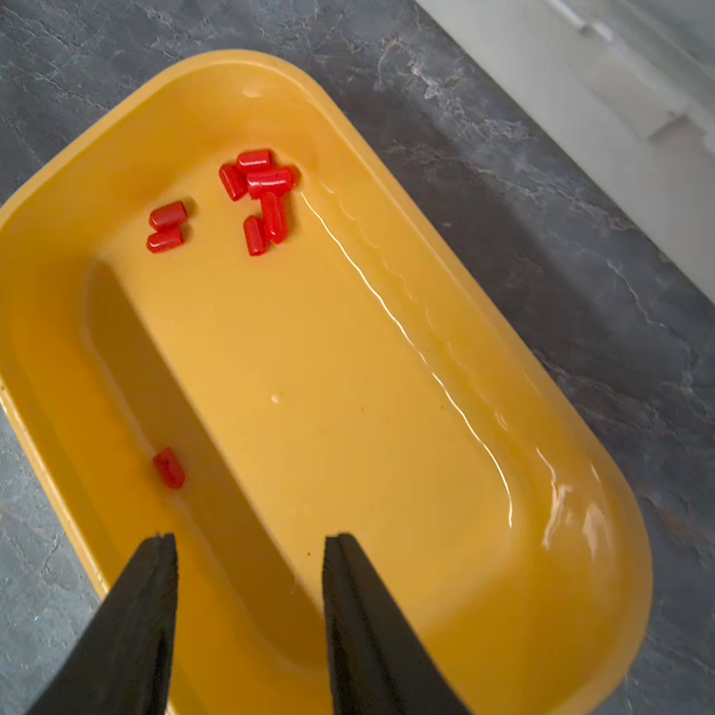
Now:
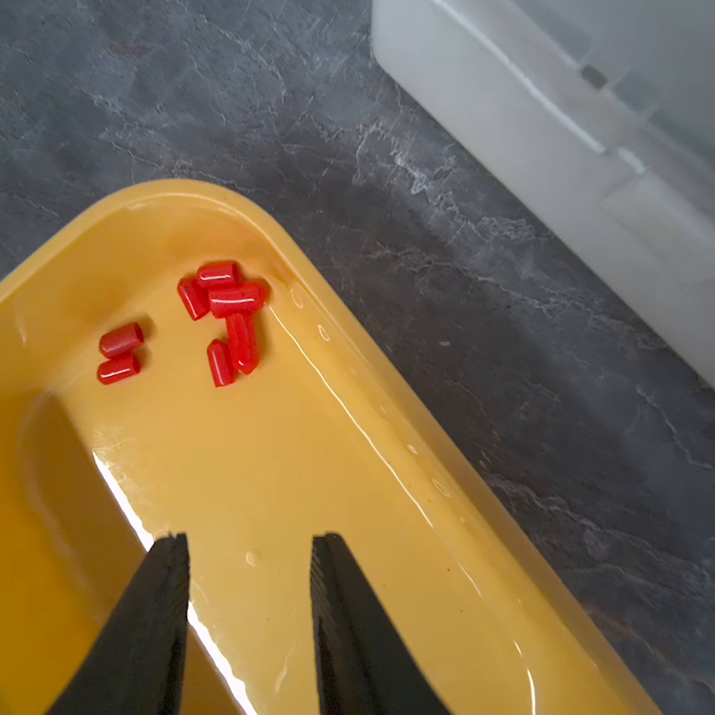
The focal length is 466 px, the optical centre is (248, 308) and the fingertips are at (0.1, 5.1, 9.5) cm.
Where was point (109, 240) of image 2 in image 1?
[163, 117]
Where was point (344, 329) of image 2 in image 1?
[381, 181]
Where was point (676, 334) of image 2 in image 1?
[641, 208]
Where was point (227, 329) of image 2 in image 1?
[261, 207]
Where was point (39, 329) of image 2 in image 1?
[94, 201]
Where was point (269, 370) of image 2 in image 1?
[296, 243]
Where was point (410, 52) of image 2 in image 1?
out of view
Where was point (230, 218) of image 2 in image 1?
[278, 89]
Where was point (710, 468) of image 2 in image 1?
[664, 326]
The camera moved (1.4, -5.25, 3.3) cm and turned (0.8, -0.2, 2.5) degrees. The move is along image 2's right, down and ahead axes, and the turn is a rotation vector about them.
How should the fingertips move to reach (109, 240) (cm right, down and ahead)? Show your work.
Match in image 1: (163, 117)
Lens distortion: small, but non-square pixels can throw off triangulation
Depth ≈ 16.3 cm
Right of the camera ≈ -4.9 cm
Down from the camera ≈ -2.2 cm
Offset = (right, down, depth) - fingertips = (-4.9, -2.2, 16.3) - (0.1, 5.1, 9.5) = (-5.0, -7.3, 6.8) cm
Between the fingers? no
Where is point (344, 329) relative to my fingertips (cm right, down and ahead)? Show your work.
Match in image 1: (381, 181)
Lens distortion: small, but non-square pixels can throw off triangulation
Depth ≈ 13.5 cm
Right of the camera = (x - centre x) * depth / focal length = (344 - 248) * 13.5 / 466 = 2.8 cm
Down from the camera = (y - centre y) * depth / focal length = (329 - 308) * 13.5 / 466 = 0.6 cm
Offset = (right, down, depth) - fingertips = (2.8, 0.6, 13.5) - (0.1, 5.1, 9.5) = (2.7, -4.5, 4.0) cm
Between the fingers? no
